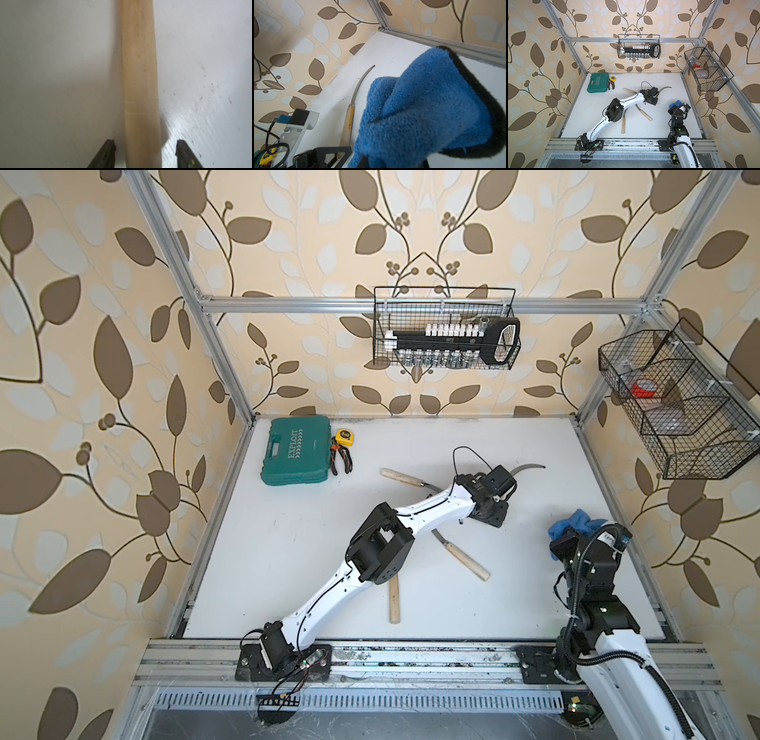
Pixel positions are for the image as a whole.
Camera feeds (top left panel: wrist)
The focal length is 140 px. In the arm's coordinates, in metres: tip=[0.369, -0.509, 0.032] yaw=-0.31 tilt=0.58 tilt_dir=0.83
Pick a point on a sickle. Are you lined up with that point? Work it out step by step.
Sickle: at (141, 75)
Going straight down, the gripper lands at: (143, 142)
Gap right in the image ~ -0.006 m
Gap up in the image ~ 0.048 m
Image right, in the arm's axes = (cos(yaw), sin(yaw)) = (cos(-0.31), sin(-0.31)) = (0.952, -0.305)
Image up, in the arm's axes = (-sin(yaw), cos(yaw)) = (0.305, 0.952)
Move = gap right * image right + gap up * image up = -0.006 * (0.952, -0.305) + 0.048 * (0.305, 0.952) = (0.009, 0.048) m
Target = tip + move = (0.369, -0.509) + (0.009, 0.048) = (0.378, -0.461) m
Distance to move = sqrt(0.009**2 + 0.048**2) = 0.049 m
Lined up (within 0.02 m)? 0.049 >= 0.02, so no
